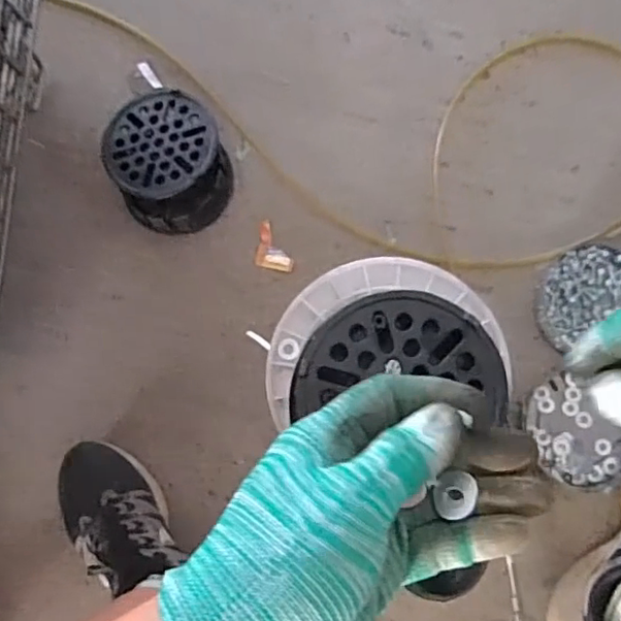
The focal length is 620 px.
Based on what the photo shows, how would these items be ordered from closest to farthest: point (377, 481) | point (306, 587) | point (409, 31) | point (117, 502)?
1. point (306, 587)
2. point (377, 481)
3. point (117, 502)
4. point (409, 31)

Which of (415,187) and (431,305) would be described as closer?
(431,305)

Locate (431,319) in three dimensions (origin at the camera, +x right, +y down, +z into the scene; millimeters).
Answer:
(81, 6, 413)

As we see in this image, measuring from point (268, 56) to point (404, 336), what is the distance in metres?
0.510

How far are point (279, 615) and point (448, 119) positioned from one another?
66.2 cm

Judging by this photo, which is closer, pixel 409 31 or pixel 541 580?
pixel 541 580

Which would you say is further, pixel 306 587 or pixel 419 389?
pixel 419 389

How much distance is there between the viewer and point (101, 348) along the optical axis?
2.365 feet

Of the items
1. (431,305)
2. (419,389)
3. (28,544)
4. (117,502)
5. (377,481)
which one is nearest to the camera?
(377,481)

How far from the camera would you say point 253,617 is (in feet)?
0.637

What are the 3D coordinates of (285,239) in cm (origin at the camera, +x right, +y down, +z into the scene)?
(-3.0, -8.3, 74.8)

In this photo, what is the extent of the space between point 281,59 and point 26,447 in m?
0.553

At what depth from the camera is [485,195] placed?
73.5cm

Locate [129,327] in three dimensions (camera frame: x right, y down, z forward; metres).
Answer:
(-0.214, 0.021, 0.729)

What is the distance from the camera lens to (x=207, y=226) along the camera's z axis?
0.753 m

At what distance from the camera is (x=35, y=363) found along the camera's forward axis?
2.303 feet

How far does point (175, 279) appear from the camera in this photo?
744 millimetres

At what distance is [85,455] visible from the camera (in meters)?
0.659

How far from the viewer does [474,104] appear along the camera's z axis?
2.462 ft

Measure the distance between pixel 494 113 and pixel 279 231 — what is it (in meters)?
0.287

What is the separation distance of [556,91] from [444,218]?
0.206 m

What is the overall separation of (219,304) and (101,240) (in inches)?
6.13

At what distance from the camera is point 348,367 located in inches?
16.19
